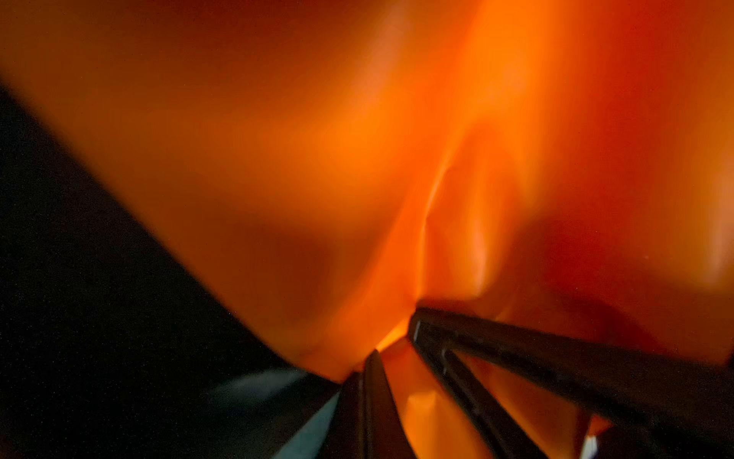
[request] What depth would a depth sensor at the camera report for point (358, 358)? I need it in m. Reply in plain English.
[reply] Close to 0.095 m.
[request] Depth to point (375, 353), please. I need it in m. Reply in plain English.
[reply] Estimated at 0.089 m.
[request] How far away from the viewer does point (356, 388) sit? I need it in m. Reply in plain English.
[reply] Maybe 0.074 m.
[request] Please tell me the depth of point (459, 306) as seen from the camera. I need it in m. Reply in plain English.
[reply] Somewhere near 0.110 m.
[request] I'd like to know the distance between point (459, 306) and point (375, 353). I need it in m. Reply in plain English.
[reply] roughly 0.044 m
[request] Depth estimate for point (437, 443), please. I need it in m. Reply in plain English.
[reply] Somewhere near 0.101 m.
